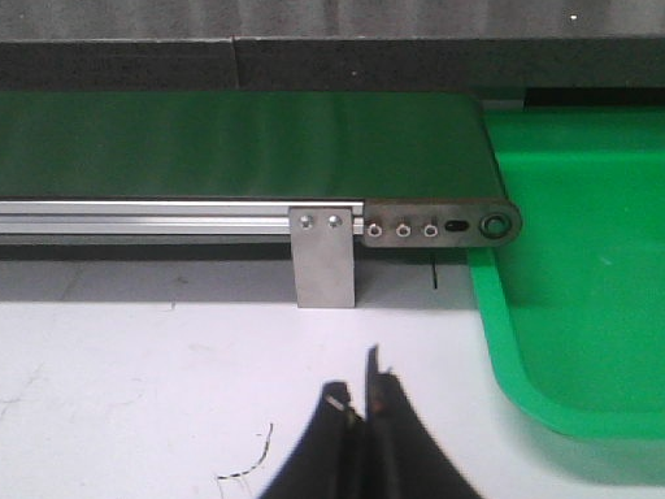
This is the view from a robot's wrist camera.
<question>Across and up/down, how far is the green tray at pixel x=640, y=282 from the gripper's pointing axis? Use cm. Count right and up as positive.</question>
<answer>17, -8</answer>
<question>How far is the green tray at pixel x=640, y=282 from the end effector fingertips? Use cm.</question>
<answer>31</answer>
